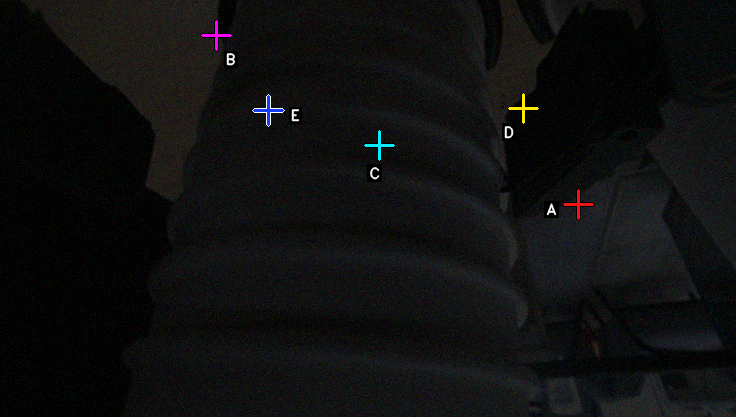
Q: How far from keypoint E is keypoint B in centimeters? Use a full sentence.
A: The direct distance between keypoint B and keypoint E works out to 25.7 cm.
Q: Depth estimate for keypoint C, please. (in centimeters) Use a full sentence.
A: In camera coordinates, keypoint C has a depth of 6.1 cm.
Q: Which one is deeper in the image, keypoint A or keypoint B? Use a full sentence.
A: For keypoint B versus keypoint A, the deeper object is keypoint A.
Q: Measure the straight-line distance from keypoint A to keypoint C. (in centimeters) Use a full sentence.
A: The segment joining keypoint A and keypoint C has a length of 200.0 cm.
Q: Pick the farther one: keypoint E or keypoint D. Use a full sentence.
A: When keypoint E and keypoint D are compared by camera distance, the farther is keypoint D.
